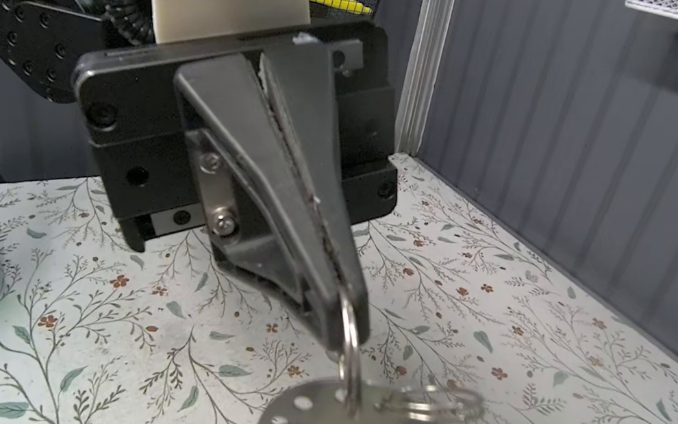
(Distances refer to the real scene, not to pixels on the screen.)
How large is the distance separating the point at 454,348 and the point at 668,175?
357mm

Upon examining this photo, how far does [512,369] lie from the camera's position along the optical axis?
20.10 inches

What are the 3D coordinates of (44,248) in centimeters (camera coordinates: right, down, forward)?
(-34.2, 3.9, 55.3)

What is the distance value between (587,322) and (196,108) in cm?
61.7

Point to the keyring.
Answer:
(435, 404)

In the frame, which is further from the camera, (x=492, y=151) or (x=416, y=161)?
(x=416, y=161)

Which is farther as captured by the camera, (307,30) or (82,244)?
(82,244)

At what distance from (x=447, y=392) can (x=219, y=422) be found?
8.66 inches

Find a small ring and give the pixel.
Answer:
(347,348)

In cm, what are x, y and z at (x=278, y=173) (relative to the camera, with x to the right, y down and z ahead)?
(-1.4, -0.9, 11.0)

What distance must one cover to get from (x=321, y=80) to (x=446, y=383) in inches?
16.45

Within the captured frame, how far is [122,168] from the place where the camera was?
0.482 feet

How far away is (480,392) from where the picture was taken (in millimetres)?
477

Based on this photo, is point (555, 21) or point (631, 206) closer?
point (631, 206)

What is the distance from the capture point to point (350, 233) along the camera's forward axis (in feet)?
0.34

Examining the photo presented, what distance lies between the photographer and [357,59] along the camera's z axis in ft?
0.54

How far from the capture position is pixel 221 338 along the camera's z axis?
0.48 metres

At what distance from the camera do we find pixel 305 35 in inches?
5.69

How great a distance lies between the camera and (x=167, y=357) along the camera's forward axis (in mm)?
455
